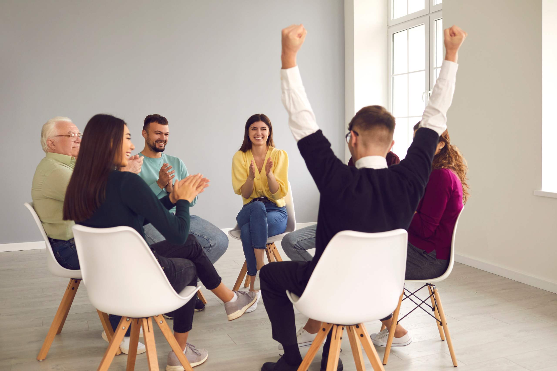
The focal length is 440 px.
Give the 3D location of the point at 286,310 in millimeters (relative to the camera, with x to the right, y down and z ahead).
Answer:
(34, 517, 1839)

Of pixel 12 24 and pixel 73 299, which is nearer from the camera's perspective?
pixel 73 299

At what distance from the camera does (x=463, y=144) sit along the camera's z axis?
3984 millimetres

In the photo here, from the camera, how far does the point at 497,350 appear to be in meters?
2.27

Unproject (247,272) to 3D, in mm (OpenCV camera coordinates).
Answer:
(-217, 617, 3146)

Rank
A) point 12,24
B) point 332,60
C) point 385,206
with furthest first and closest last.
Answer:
1. point 332,60
2. point 12,24
3. point 385,206

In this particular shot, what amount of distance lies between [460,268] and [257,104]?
117 inches

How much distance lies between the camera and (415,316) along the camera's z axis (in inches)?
109

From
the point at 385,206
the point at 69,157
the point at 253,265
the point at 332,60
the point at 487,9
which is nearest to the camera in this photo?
the point at 385,206

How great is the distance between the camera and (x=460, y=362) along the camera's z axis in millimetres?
2168

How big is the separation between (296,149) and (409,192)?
4.09m

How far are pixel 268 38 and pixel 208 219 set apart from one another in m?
2.34

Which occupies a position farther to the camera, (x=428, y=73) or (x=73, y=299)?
(x=428, y=73)

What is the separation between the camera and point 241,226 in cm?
316

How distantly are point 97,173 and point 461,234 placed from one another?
3.34m

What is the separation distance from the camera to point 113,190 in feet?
5.50

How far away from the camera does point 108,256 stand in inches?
62.6

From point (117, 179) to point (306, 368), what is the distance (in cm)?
100

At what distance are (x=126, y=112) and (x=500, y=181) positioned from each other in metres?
3.86

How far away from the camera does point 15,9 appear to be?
4.55 metres

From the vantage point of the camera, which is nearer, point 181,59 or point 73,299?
point 73,299

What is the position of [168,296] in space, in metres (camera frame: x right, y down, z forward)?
(-0.42, 0.43, 1.70)

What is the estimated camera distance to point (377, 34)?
18.5ft
